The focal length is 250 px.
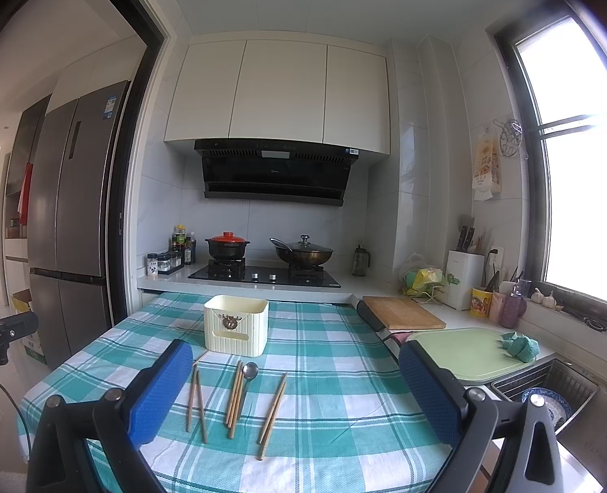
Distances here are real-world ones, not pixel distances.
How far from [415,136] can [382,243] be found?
63.2 centimetres

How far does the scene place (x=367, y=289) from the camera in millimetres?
1202

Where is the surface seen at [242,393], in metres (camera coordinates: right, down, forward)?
(-0.124, 0.302, 0.440)

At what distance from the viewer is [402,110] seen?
1.160 meters

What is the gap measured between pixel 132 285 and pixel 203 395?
0.834 meters

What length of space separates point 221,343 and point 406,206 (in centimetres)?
106.2

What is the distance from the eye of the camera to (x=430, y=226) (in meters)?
1.171

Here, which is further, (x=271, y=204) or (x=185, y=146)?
(x=271, y=204)

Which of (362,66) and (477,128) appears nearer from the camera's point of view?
(477,128)

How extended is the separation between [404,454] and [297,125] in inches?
54.28

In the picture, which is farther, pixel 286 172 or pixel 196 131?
pixel 286 172

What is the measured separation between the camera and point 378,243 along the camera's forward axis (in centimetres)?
142.9

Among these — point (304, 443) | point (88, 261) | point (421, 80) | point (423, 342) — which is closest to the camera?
point (304, 443)

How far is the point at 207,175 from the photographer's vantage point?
1413 millimetres

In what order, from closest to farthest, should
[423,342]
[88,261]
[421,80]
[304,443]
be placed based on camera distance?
1. [304,443]
2. [423,342]
3. [88,261]
4. [421,80]

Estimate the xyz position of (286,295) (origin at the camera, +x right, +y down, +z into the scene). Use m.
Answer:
(-0.073, 0.216, 1.086)

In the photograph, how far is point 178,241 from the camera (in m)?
1.421

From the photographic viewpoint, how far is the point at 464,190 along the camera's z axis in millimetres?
1043

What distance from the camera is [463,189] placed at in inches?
41.00

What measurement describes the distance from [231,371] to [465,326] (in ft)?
2.563

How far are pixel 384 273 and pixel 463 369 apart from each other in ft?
2.896

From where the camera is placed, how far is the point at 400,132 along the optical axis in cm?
116.7

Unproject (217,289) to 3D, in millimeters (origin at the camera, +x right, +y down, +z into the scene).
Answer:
(-384, 189, 1056)
